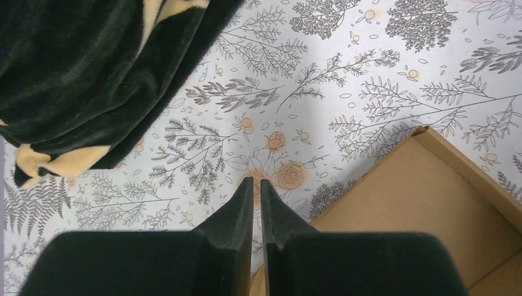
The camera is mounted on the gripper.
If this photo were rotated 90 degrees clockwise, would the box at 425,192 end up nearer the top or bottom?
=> bottom
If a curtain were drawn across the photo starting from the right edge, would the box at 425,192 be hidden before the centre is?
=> yes
